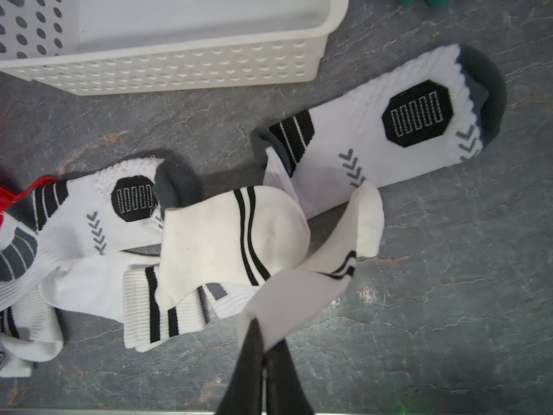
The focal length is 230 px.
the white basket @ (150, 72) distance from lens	0.19 m
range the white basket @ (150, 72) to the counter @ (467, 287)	0.33 m
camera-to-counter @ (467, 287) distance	0.22 m
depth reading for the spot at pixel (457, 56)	0.20 m
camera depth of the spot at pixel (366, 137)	0.22 m
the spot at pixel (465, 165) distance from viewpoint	0.22 m
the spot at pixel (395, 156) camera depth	0.22 m
